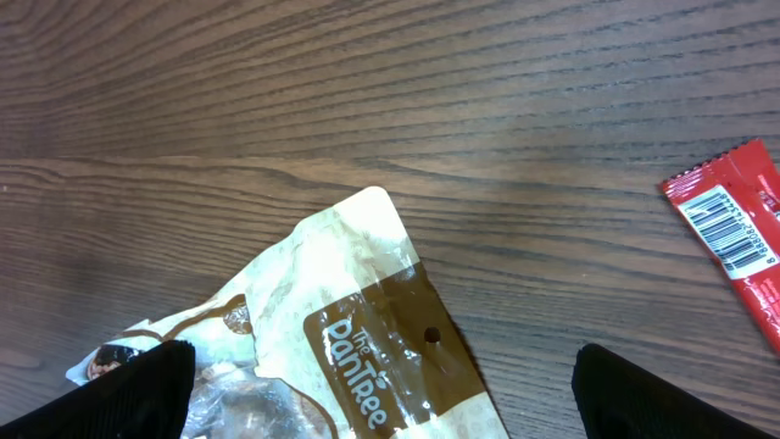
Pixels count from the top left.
**If only the right half of the picture were kept, would the barcode be cropped out?**
no

**If the arm carries something sideways from the barcode to the tan packet at <358, 342>, which direction does it move across the picture, left or right?**
left

**If a scanner bar swept this photo starting at its right side, which would it pass over later, the tan packet at <358, 342> or the red stick packet at <724, 193>?**
the tan packet

**If you swept your eyes up from the bottom edge of the picture, which of the tan packet at <358, 342> or the barcode would you come to first?**
the tan packet

**Which half of the frame is the better place to drop a tool that must not touch the red stick packet at <724, 193>, left or right?**
left

